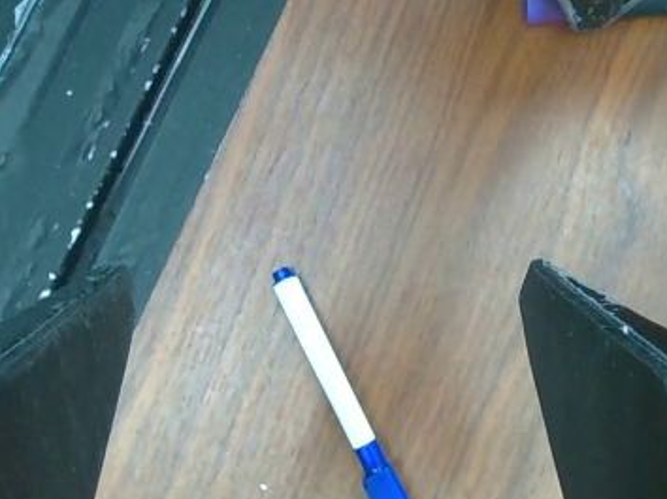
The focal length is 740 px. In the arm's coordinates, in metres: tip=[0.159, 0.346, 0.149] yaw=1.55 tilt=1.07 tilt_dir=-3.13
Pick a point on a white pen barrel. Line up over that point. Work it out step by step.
White pen barrel: pixel (292, 298)
Going straight down, the gripper lands at: (347, 309)
Error right in the image ≈ -0.020 m
Error up in the image ≈ 0.004 m
Image right, in the arm's axes = (cos(yaw), sin(yaw)) = (cos(1.55), sin(1.55)) = (0.021, 1.000)
Image up, in the arm's axes = (-sin(yaw), cos(yaw)) = (-1.000, 0.021)
Move = error right × image right + error up × image up = -0.020 × (0.021, 1.000) + 0.004 × (-1.000, 0.021) = (-0.004, -0.020) m
Goal = tip + move = (0.159, 0.346) + (-0.004, -0.020) = (0.155, 0.326) m
Distance to move = √((-0.004)² + (-0.020)²) = 0.02040 m
Lined up to begin with (within 0.02 m)? 0.02040 ≥ 0.02, so no
